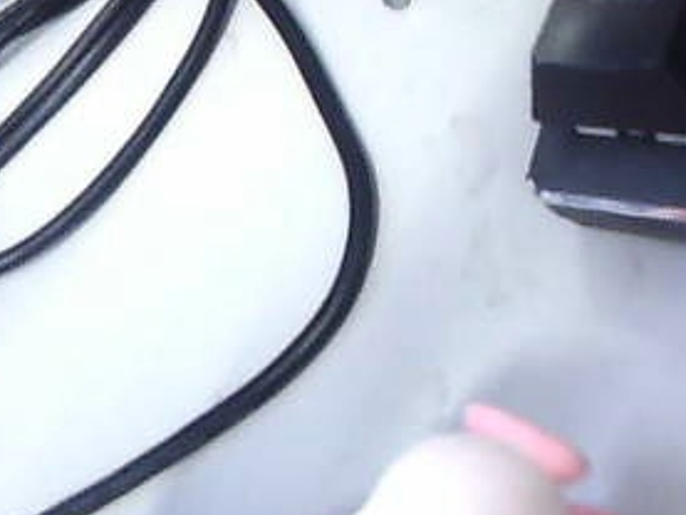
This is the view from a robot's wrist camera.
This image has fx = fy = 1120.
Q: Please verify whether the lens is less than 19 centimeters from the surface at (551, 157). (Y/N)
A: Y
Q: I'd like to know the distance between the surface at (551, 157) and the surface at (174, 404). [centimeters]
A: 7.4 centimeters
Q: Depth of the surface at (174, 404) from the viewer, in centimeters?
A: 18.2 centimeters
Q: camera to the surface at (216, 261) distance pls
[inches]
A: 7.5 inches
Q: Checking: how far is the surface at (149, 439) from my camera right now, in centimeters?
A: 18.2 centimeters
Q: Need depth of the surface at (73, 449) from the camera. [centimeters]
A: 18.9 centimeters
